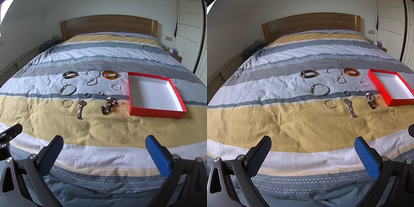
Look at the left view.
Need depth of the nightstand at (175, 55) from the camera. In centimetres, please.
Around 131 cm.
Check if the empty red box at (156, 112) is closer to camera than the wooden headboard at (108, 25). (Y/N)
Y.
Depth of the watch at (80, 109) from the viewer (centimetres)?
Around 31 cm.
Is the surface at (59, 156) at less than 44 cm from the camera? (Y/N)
Y.
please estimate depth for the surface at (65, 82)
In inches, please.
Around 17 in.
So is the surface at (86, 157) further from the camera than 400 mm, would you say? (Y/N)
N.
